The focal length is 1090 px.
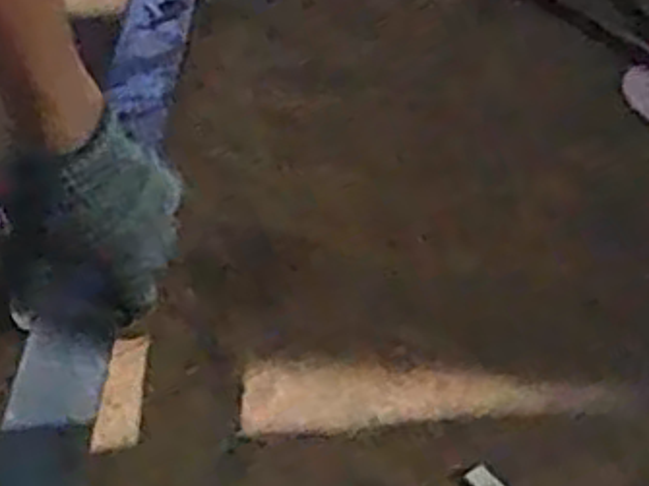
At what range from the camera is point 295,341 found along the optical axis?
2.198 ft

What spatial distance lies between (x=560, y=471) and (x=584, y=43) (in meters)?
0.39

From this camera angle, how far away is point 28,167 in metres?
0.56

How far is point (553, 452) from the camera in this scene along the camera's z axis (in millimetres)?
630

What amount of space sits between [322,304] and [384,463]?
11.8 centimetres

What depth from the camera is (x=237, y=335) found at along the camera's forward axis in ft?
2.17

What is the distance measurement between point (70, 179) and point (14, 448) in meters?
0.17

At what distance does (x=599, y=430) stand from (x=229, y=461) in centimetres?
20.2

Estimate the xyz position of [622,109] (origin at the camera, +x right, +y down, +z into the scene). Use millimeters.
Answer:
(201, -93, 841)

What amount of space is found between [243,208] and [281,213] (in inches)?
1.05

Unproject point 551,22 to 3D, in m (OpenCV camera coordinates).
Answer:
(0.167, -0.170, 0.912)

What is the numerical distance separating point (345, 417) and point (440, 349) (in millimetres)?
82

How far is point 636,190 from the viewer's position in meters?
0.79

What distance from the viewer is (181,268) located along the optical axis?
677 millimetres

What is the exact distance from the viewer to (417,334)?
0.69 m

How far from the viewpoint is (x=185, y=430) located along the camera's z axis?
24.27 inches

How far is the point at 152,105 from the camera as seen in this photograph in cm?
73.3

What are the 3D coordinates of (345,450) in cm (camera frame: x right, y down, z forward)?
(0.9, 11.3, 61.0)
